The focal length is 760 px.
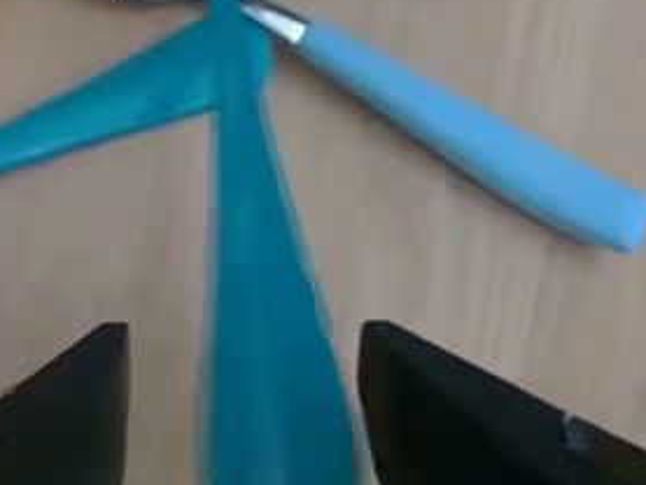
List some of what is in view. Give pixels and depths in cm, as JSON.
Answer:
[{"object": "light-blue-handled spoon", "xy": [444, 124], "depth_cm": 17.7}]

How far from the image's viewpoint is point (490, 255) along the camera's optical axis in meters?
0.182

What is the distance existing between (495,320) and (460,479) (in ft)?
0.330

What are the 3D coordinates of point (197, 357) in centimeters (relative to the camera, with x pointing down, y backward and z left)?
(2.4, -15.6, 2.6)

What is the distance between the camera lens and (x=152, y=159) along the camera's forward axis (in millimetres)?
160

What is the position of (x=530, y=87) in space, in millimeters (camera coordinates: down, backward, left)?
(-37, -193, -48)

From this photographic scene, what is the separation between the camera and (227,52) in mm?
167

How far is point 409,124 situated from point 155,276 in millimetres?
67

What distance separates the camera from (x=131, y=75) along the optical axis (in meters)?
0.159

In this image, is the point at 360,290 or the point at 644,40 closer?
the point at 360,290

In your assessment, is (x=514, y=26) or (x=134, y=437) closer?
(x=134, y=437)

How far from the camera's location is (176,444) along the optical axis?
152 mm

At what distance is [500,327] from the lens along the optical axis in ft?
0.590

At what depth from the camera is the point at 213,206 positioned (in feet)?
0.533

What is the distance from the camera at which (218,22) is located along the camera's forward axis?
168 mm

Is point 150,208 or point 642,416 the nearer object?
point 150,208

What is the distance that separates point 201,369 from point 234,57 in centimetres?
6.9

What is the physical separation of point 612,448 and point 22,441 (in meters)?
0.053
